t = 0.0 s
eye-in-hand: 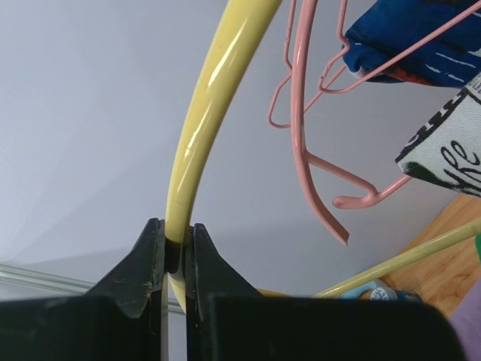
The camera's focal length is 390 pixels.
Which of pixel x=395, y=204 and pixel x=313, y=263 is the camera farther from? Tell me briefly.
Pixel x=313, y=263.
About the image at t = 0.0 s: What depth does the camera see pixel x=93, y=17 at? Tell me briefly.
Depth: 53.2 cm.
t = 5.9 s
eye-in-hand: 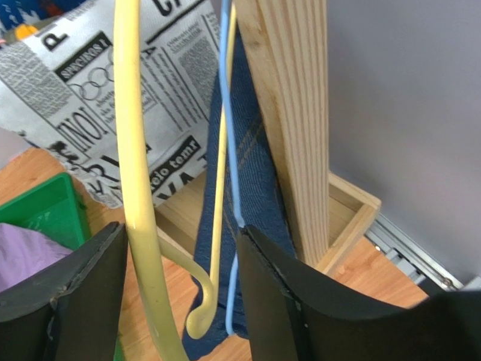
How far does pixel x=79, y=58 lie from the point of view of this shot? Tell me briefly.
About 33.1 cm from the camera.
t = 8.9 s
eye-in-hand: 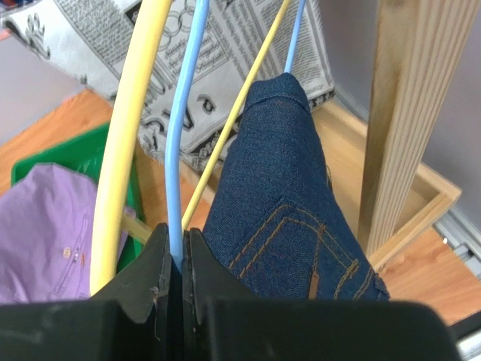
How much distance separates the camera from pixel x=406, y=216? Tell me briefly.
55.3 cm, roughly.
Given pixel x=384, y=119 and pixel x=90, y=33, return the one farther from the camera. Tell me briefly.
Pixel x=90, y=33 sits farther back.
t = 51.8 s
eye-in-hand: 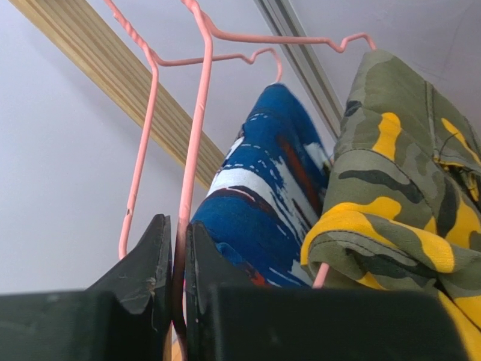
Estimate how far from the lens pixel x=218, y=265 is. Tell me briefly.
The camera is 9.8 cm from pixel x=218, y=265.
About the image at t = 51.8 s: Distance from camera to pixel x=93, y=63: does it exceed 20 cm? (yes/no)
Yes.
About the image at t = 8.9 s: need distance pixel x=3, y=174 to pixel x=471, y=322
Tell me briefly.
Approximately 85.5 cm.
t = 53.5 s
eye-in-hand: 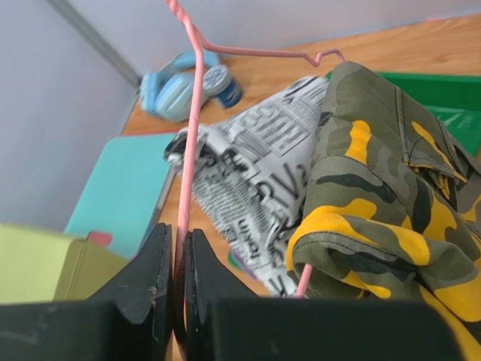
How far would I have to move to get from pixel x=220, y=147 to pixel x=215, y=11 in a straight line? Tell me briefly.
That's roughly 49.2 cm.
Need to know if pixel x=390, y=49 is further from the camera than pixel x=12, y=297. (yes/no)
Yes.
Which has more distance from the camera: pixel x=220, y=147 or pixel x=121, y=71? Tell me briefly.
Pixel x=121, y=71, it's more distant.
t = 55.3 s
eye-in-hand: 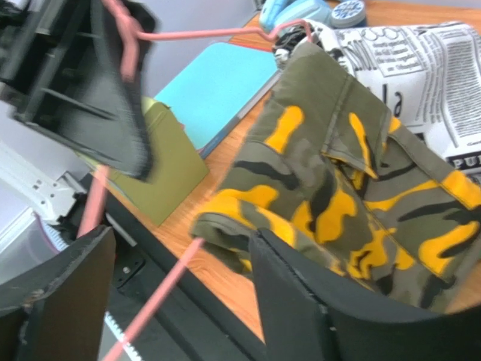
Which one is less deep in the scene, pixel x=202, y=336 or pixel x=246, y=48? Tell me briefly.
Going with pixel x=202, y=336.
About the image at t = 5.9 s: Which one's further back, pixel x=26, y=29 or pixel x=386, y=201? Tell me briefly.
Pixel x=386, y=201 is further.
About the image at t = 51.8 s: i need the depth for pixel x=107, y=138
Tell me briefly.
It's 50.7 cm away.
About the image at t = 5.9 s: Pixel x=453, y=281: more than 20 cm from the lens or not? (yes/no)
Yes.
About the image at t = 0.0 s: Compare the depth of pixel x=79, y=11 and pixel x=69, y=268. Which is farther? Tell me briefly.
The more distant is pixel x=69, y=268.
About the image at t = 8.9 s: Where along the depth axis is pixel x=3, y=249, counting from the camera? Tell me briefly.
Roughly 55.3 cm from the viewpoint.
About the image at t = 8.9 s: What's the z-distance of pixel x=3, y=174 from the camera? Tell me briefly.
Roughly 77.8 cm.
